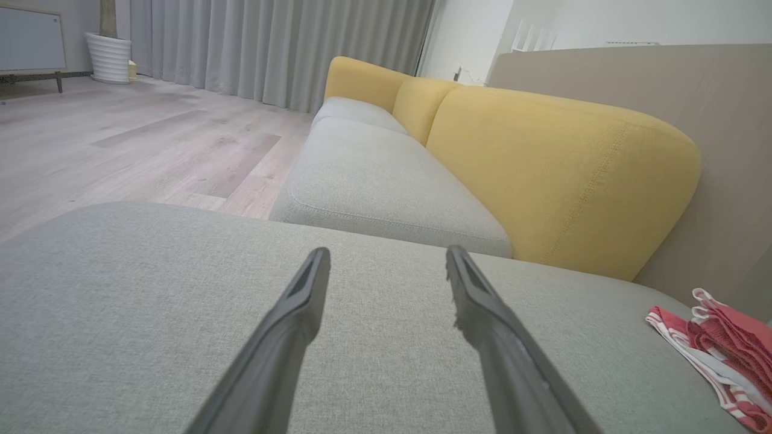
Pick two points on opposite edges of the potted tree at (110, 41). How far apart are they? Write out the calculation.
Actual size ≈ 31.9 cm
Edges: (87, 41), (130, 41)
Apparent size = 130 − 87 = 43 px
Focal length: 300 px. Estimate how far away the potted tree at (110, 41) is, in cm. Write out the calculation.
Depth = focal length × actual size ÷ apparent size = 300 × 31.9 ÷ 43 = 222.6 cm
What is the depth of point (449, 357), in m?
0.266
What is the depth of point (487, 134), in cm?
100.2
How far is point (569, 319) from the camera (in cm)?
36.9
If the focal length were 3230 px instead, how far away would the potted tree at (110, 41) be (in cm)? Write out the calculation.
Depth = focal length × actual size ÷ apparent size = 3230 × 31.9 ÷ 43 = 2396.2 cm
